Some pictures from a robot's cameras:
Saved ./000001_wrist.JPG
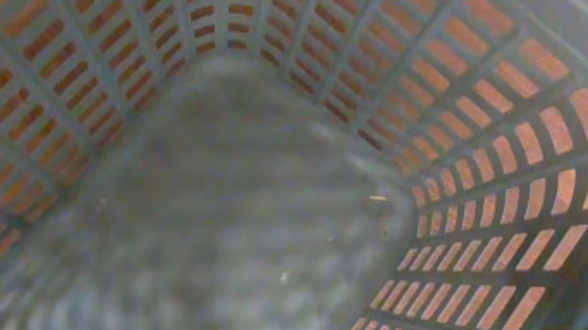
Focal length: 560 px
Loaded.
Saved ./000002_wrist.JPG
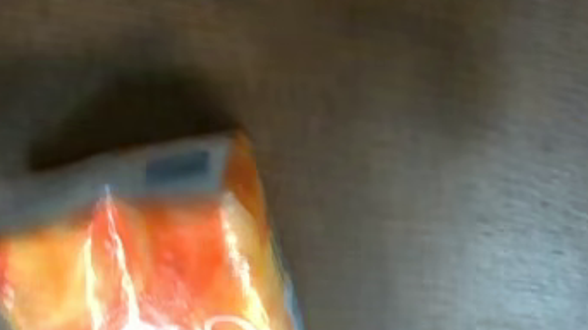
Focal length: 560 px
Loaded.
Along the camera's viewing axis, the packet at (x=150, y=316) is ten centimetres out.
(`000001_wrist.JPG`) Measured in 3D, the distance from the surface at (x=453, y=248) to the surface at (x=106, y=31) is twenty-five centimetres.
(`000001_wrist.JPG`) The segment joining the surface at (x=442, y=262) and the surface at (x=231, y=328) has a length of seventeen centimetres.
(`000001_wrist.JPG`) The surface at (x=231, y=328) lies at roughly forty-two centimetres from the camera.
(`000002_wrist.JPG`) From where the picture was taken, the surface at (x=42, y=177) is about twelve centimetres away.
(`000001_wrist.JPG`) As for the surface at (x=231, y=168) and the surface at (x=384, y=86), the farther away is the surface at (x=231, y=168).
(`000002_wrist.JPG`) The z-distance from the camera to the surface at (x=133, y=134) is twelve centimetres.
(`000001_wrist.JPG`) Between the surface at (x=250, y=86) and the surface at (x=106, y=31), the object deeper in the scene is the surface at (x=250, y=86).
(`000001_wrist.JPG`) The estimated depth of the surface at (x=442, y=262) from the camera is thirty-seven centimetres.
